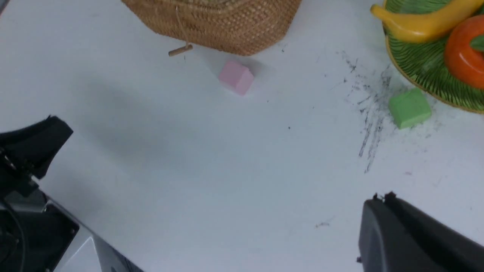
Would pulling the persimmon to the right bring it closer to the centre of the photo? No.
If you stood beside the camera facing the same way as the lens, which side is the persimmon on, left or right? Right.
